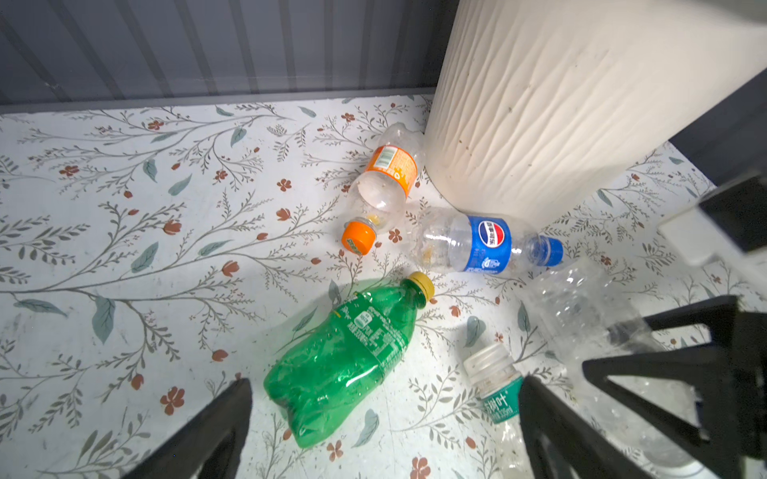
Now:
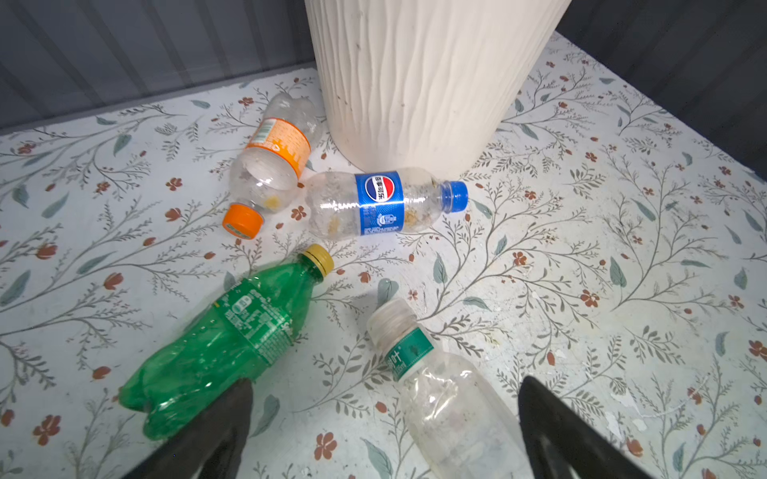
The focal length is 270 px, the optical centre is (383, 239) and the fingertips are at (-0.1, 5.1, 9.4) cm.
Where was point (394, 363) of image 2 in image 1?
[498, 405]
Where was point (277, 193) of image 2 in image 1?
[379, 213]
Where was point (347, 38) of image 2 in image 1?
[501, 100]
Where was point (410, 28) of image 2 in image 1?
[573, 109]
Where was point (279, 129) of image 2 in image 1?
[400, 158]
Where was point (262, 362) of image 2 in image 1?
[381, 380]
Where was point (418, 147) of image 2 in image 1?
[524, 200]
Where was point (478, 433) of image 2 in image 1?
out of view
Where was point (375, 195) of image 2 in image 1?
[487, 240]
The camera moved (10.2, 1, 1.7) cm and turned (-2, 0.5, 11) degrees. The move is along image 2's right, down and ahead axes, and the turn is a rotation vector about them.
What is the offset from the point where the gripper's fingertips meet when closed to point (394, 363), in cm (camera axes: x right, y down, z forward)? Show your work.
Same point in image 1: (498, 405)
Lens distortion: small
With the camera's turn undone = (498, 405) rotated by (2, -0.5, -11) degrees = (521, 368)
Disparity in x = 521 - 394 = 127 px
Pixels from centre = 521 - 383 = 138 px
Depth = (focal length * move right - pixels from centre * move ahead) / disparity = (270 * 10.2 - 138 * 1.7) / 127 = (2754 - 234.6) / 127 = 2519.4 / 127 = 19.8 cm
Right of the camera: about 0.7 cm
Down from the camera: about 8.5 cm
Offset = (right, down, depth) - fingertips = (0.7, 8.5, 19.8) - (-0.1, 5.1, 9.4) = (0.8, 3.4, 10.4) cm
Is that point where the fingertips would close? no
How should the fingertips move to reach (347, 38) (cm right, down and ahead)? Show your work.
Same point in image 1: (501, 100)
Lens distortion: small
With the camera's turn undone = (501, 100) rotated by (2, -0.5, -11) degrees = (471, 68)
Disparity in x = 471 - 347 = 124 px
Pixels from centre = 471 - 383 = 88 px
Depth = (focal length * move right - pixels from centre * move ahead) / disparity = (270 * 10.2 - 88 * 1.7) / 124 = (2754 - 149.6) / 124 = 2604.4 / 124 = 21.0 cm
Right of the camera: about -2.9 cm
Down from the camera: about -14.7 cm
Offset = (right, down, depth) - fingertips = (-2.9, -14.7, 21.0) - (-0.1, 5.1, 9.4) = (-2.8, -19.8, 11.6) cm
Is that point where the fingertips would close? no
